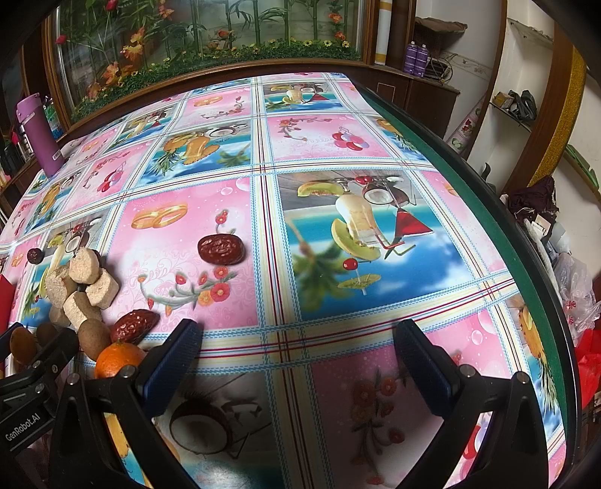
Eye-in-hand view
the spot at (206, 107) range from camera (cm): 31.3
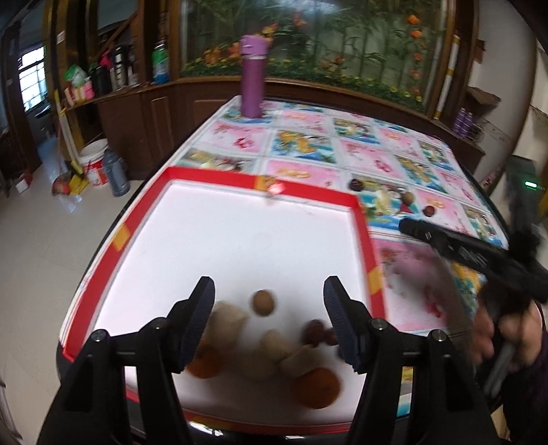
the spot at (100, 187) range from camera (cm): 138.4
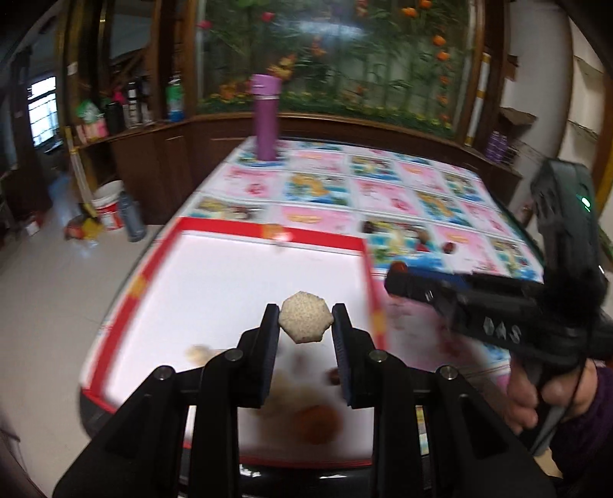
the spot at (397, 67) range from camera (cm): 101.5
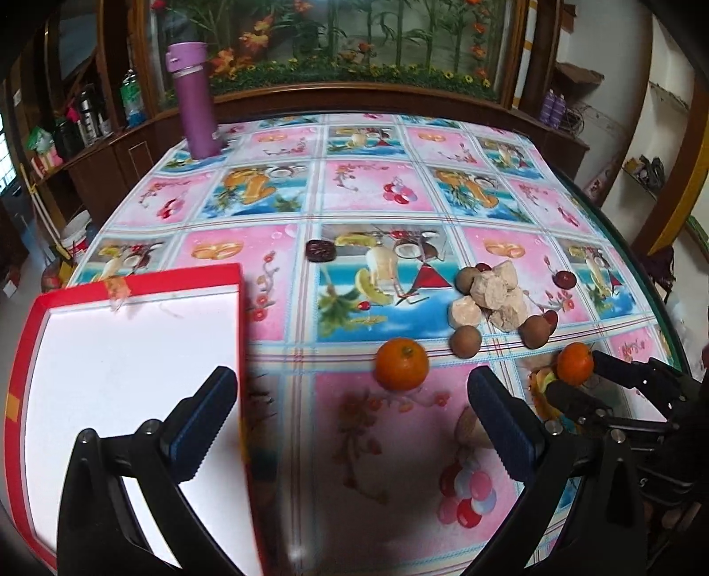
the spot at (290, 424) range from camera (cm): 14.5
